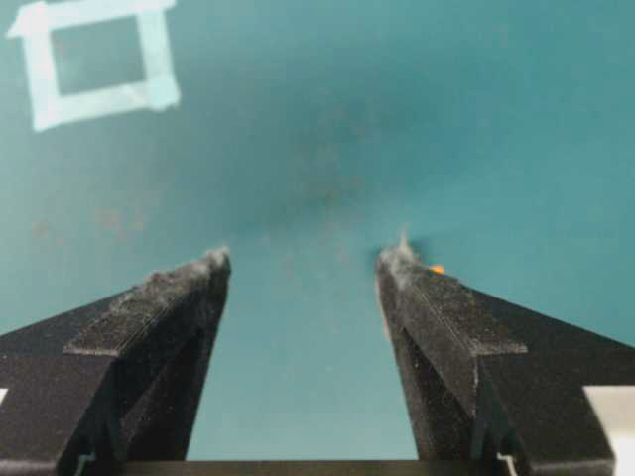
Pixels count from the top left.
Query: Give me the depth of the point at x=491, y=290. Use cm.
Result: Approximately 28.7 cm.
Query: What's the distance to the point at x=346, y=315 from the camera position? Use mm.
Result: Maybe 282 mm.
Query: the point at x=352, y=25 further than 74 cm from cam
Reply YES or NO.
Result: NO.
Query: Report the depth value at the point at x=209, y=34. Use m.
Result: Close to 0.299 m.
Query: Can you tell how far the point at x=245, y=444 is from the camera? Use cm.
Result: It's 27.1 cm away.
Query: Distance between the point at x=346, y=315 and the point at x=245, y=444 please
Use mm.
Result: Close to 69 mm.
